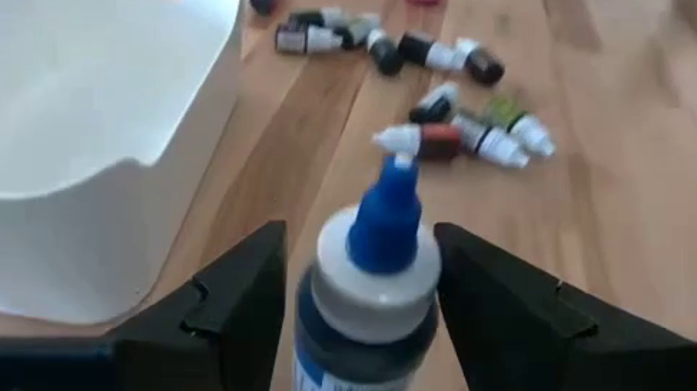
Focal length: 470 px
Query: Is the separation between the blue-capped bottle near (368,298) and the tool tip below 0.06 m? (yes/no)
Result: yes
